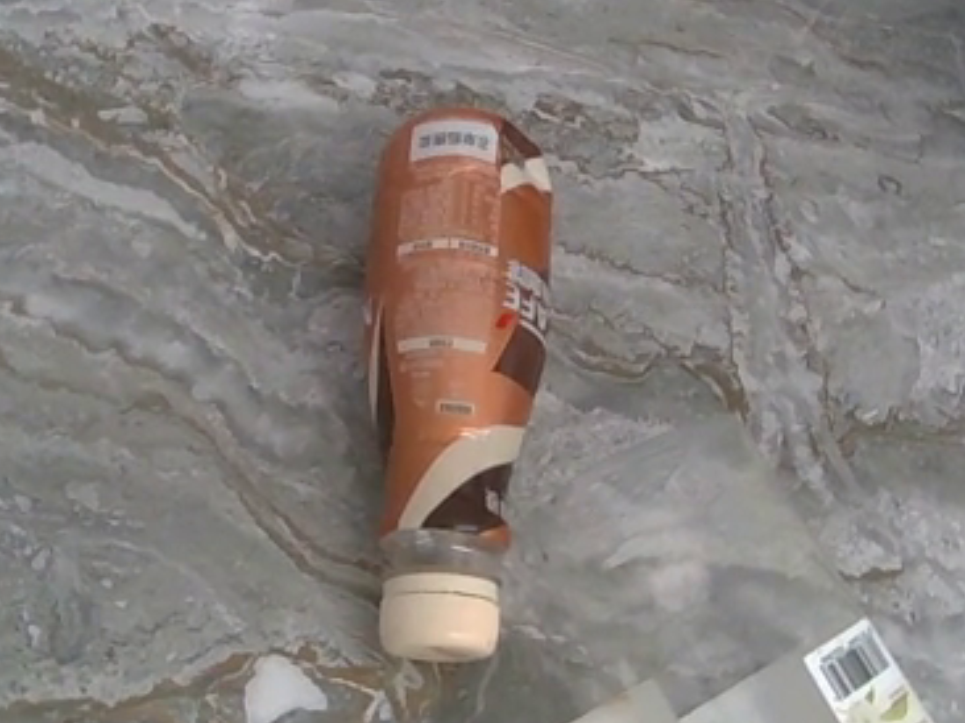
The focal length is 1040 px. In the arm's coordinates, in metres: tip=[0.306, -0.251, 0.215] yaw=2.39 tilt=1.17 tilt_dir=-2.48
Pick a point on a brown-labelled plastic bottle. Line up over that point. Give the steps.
Brown-labelled plastic bottle: pixel (454, 307)
Where the gripper would land: below the image
Gap right in the image ≈ 0.043 m
Gap up in the image ≈ 0.149 m
Image right, in the arm's axes = (cos(yaw), sin(yaw)) = (cos(2.39), sin(2.39)) = (-0.731, 0.683)
Image up, in the arm's axes = (-sin(yaw), cos(yaw)) = (-0.683, -0.731)
Move = gap right × image right + gap up × image up = 0.043 × (-0.731, 0.683) + 0.149 × (-0.683, -0.731) = (-0.133, -0.080) m
Goal = tip + move = (0.306, -0.251) + (-0.133, -0.080) = (0.173, -0.331) m
Distance to move = √((-0.133)² + (-0.080)²) = 0.155 m
Lined up to begin with (within 0.02 m)? 0.155 ≥ 0.02, so no
